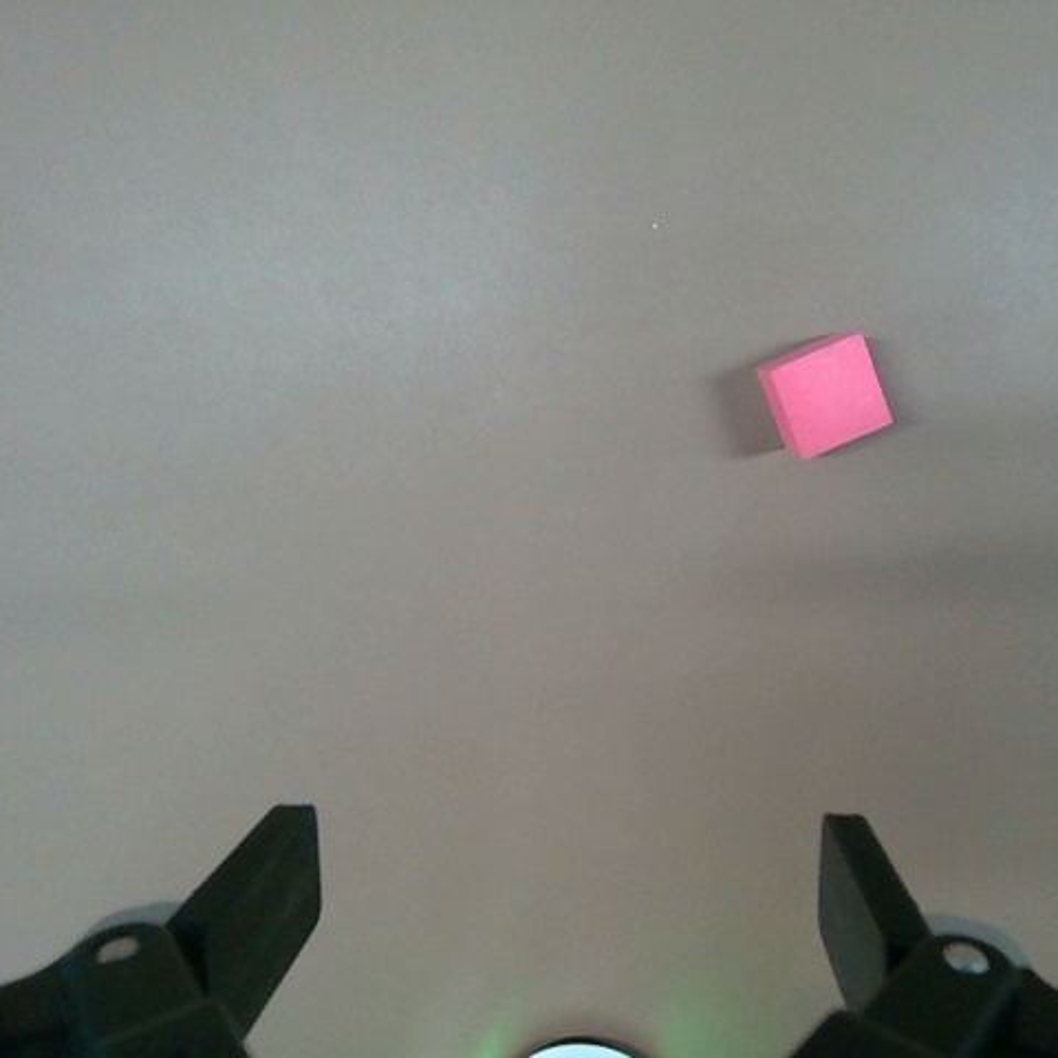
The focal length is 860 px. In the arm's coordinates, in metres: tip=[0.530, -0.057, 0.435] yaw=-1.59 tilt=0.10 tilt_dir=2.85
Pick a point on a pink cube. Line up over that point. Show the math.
Pink cube: at (825, 395)
Spot straight below the gripper: (626, 510)
Error right in the picture: about 0.124 m
Error up in the picture: about 0.078 m
Picture right, in the arm's axes = (cos(yaw), sin(yaw)) = (cos(-1.59), sin(-1.59)) = (-0.019, -1.000)
Picture up, in the arm's axes = (-sin(yaw), cos(yaw)) = (1.000, -0.019)
Move = error right * picture right + error up * picture up = 0.124 * (-0.019, -1.000) + 0.078 * (1.000, -0.019) = (0.076, -0.125) m
New position = tip + move = (0.530, -0.057) + (0.076, -0.125) = (0.606, -0.182) m
Length of the move = sqrt(0.076^2 + (-0.125)^2) = 0.146 m
Lined up already (within 0.02 m)? 0.146 >= 0.02, so no
